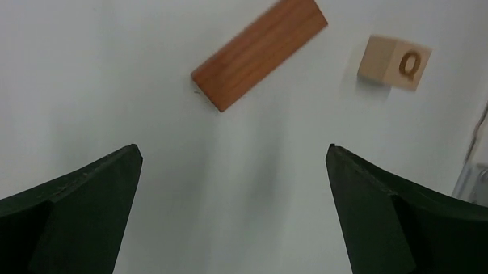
If I crop the image to keep only what lies left of the gripper, will the pale tan wooden block near (393, 61) still be in the crop? Return JSON. -> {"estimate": "no"}
If this image loads line by line from the bottom up, which of the pale tan wooden block near (393, 61) or the striped wooden block near (295, 19) appears on screen first? Return JSON. -> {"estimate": "the pale tan wooden block"}
Using screen coordinates where y increases downward, is the dy needed to move a cursor from the pale tan wooden block near (393, 61) to the striped wooden block near (295, 19) positive or negative? Return JSON. -> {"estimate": "negative"}
I want to add a text label beside the pale tan wooden block near (393, 61) on its side away from the gripper. Should it go to the right or left of the pale tan wooden block near (393, 61)? Return JSON. -> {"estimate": "right"}
